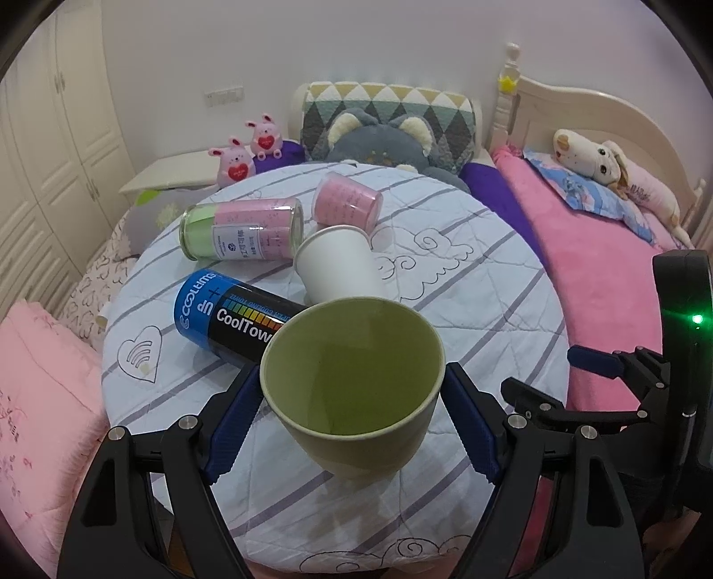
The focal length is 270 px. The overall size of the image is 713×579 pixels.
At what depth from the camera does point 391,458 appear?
101mm

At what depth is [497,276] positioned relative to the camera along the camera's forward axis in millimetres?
282

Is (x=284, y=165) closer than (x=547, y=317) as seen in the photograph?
No

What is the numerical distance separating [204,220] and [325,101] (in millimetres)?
895

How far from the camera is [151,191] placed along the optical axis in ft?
3.34

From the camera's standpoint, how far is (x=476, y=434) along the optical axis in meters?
0.07

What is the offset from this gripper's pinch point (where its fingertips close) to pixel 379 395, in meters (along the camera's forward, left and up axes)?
(0.023, -0.017, -0.026)

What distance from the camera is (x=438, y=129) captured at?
2.756 ft

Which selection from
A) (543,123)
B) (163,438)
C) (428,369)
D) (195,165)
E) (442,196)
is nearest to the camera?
(163,438)

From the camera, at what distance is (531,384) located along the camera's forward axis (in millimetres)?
196

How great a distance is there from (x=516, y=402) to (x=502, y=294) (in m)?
0.16

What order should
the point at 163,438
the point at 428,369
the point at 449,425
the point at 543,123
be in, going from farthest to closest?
the point at 543,123, the point at 449,425, the point at 428,369, the point at 163,438

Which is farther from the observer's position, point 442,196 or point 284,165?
point 284,165

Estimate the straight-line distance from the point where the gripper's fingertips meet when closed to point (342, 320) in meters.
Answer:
0.02

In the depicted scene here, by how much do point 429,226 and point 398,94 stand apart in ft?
2.76

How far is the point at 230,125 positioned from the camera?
3.779 feet

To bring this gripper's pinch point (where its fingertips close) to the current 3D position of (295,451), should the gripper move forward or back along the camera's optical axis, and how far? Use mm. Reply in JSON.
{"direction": "forward", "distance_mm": 42}

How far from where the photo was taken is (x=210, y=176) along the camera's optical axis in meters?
1.02

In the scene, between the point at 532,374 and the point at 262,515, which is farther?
the point at 532,374

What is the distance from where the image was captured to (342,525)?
13.6cm

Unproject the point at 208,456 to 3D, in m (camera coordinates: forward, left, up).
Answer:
(0.061, 0.041, -0.047)

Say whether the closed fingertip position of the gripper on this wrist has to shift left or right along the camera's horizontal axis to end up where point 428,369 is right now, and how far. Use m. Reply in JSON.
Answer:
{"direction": "right", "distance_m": 0.036}

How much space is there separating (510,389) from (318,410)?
12.3 centimetres

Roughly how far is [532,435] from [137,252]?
1.34 m

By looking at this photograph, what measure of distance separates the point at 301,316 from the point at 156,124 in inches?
73.36

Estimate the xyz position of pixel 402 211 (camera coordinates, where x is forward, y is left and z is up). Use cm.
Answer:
(36.1, -7.1, 11.1)

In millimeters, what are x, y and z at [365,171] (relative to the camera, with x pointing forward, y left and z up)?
(445, -26, 211)
